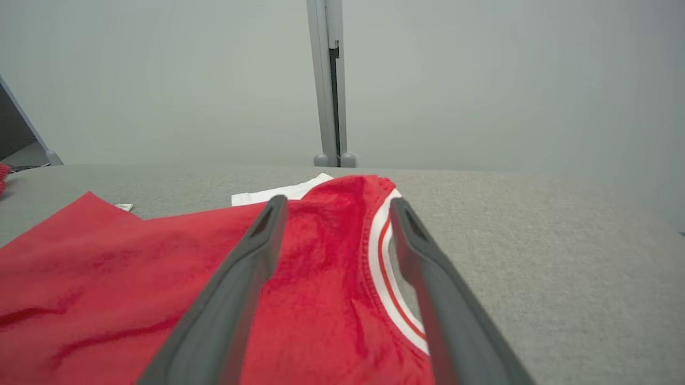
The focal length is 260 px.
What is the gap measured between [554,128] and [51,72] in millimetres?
1289

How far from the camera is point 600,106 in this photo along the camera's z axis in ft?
1.691

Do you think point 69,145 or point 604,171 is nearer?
point 604,171

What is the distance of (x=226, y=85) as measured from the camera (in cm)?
62.1

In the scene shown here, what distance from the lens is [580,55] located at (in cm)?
47.5

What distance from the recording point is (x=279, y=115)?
0.641 m

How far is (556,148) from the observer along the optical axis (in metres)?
0.579

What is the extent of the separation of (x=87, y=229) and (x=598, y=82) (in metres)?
0.846

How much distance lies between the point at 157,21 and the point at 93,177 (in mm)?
390

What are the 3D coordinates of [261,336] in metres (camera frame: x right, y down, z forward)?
(-0.054, 0.100, 0.174)

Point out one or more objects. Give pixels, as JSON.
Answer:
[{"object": "collar band", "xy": [382, 252]}]

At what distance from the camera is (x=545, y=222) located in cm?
26.1

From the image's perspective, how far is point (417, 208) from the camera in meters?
0.286

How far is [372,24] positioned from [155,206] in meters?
0.490

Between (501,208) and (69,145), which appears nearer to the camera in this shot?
(501,208)

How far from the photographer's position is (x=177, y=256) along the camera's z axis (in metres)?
0.197

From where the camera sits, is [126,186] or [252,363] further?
[126,186]

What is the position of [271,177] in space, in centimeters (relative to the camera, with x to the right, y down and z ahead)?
(-9.7, -1.6, 36.5)
